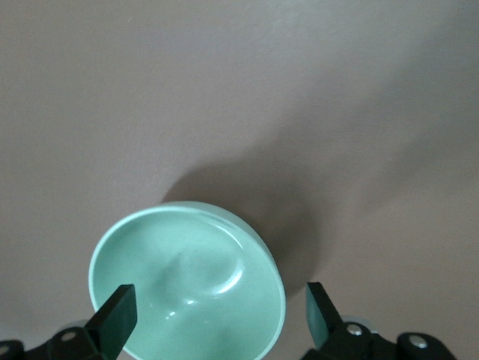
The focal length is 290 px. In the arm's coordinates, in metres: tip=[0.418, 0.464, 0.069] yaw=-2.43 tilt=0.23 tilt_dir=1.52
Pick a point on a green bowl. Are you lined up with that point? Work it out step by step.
Green bowl: pixel (203, 274)
Spot straight below the gripper: (237, 242)
Error right in the picture: about -0.027 m
Error up in the picture: about -0.030 m
Picture right, in the arm's axes = (cos(yaw), sin(yaw)) = (cos(-2.43), sin(-2.43)) = (-0.757, -0.653)
Picture up, in the arm's axes = (-sin(yaw), cos(yaw)) = (0.653, -0.757)
Move = error right * picture right + error up * picture up = -0.027 * (-0.757, -0.653) + (-0.030) * (0.653, -0.757) = (0.001, 0.040) m
Goal = tip + move = (0.418, 0.464) + (0.001, 0.040) = (0.419, 0.504) m
Length of the move = sqrt(0.001^2 + 0.040^2) = 0.040 m
Lined up (within 0.02 m)? 0.040 >= 0.02, so no
